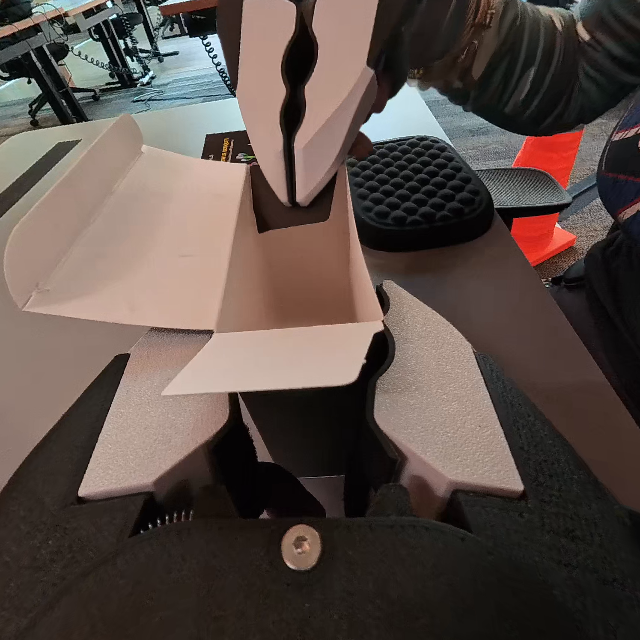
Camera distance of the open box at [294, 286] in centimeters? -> 14.7
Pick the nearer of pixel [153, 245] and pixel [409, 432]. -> pixel [409, 432]
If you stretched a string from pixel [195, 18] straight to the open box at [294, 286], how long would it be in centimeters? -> 191.3
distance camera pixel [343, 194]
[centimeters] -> 14.4
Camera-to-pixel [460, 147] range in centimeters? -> 185.6
